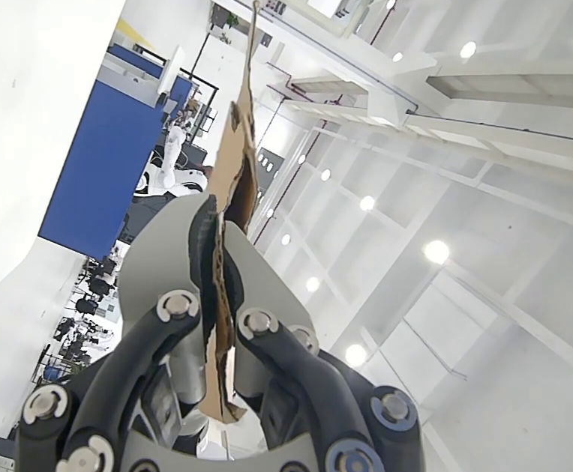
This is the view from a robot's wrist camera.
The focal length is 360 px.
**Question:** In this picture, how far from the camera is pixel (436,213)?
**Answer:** 5.865m

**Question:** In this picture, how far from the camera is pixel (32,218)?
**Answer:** 0.574m

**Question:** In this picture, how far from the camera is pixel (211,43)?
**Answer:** 7.001m

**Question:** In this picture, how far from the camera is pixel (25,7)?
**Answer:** 0.284m

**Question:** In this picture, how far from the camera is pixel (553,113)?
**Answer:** 4.879m

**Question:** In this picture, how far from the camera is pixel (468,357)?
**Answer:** 4.937m

